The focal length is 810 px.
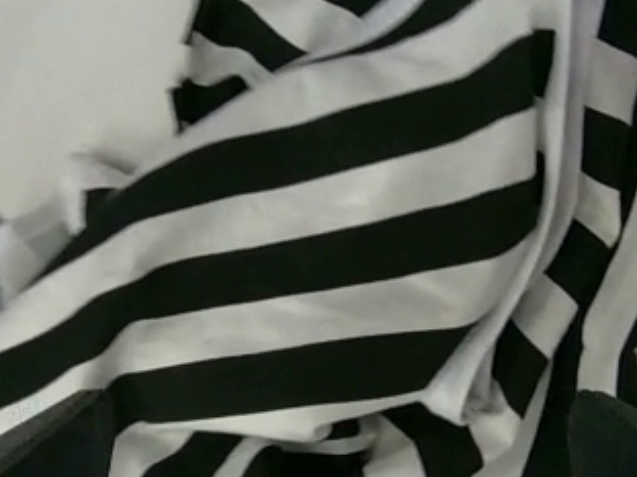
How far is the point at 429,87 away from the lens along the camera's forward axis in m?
0.252

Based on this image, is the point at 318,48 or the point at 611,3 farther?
the point at 318,48

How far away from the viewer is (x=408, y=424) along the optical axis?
0.258 meters

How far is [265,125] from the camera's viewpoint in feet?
0.896

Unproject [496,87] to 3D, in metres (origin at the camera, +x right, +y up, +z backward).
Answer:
(0.052, 0.044, -0.237)

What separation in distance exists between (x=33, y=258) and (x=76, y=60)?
91 mm

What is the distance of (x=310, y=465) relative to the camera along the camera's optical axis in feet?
0.864

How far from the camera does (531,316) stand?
25.4cm

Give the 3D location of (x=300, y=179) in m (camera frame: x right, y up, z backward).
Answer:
(-0.006, 0.019, -0.266)

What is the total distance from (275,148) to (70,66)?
14.2cm

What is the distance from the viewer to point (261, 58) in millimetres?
311

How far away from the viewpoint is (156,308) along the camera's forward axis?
0.275 m

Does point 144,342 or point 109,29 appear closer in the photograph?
point 144,342

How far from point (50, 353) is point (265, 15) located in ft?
0.478

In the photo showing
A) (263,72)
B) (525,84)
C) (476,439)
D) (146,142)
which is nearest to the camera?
(525,84)

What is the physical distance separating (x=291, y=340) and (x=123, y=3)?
0.180 metres

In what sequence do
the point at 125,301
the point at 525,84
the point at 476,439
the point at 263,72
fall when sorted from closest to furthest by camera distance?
the point at 525,84, the point at 476,439, the point at 125,301, the point at 263,72

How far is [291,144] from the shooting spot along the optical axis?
0.881ft

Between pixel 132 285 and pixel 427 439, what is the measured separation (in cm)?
11.2

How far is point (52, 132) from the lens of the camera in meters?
0.369

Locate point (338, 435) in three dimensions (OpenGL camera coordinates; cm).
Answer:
(0.7, -6.4, -25.8)
